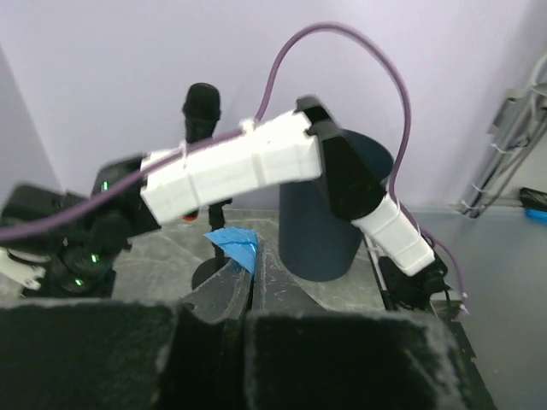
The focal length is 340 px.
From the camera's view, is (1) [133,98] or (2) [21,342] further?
(1) [133,98]

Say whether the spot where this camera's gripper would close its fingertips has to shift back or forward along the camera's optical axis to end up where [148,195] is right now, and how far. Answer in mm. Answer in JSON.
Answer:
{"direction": "forward", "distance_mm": 178}

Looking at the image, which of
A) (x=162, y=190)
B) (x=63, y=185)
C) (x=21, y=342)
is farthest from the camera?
(x=63, y=185)

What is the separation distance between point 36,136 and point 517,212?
1.170 metres

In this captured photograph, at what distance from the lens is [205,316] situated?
69mm

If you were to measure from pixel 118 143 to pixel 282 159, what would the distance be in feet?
1.761

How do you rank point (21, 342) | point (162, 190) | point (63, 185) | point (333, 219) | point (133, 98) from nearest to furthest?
point (21, 342), point (162, 190), point (333, 219), point (133, 98), point (63, 185)

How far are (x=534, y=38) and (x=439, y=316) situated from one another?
1.835 feet

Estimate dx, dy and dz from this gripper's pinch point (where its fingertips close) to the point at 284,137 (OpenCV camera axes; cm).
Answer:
(1.7, -8.6, 18.0)

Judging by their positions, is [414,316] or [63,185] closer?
[414,316]

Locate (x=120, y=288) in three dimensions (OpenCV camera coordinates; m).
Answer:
(-0.282, 0.150, 0.615)

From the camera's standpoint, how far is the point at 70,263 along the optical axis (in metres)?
0.370

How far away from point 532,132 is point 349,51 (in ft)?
1.440

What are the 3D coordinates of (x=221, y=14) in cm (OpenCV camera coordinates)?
(-8.9, -33.8, 58.3)

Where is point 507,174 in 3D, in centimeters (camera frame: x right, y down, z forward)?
(56.4, -7.8, 79.5)

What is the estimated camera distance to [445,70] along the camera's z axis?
0.663 m

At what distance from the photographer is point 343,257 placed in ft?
2.031

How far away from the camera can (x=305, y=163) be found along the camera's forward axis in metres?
0.334

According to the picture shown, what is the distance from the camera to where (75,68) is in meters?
0.627

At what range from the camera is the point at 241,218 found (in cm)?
78.3

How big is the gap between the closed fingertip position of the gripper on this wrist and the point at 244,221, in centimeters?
63.0

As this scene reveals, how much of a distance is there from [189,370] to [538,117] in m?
0.873

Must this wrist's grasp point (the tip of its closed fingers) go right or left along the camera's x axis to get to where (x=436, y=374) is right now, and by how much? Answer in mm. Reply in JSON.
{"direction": "right", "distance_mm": 21}

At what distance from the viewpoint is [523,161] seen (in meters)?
0.829

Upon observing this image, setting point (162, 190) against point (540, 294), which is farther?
point (540, 294)

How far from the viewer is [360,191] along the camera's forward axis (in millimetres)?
356

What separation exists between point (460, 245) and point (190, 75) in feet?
2.264
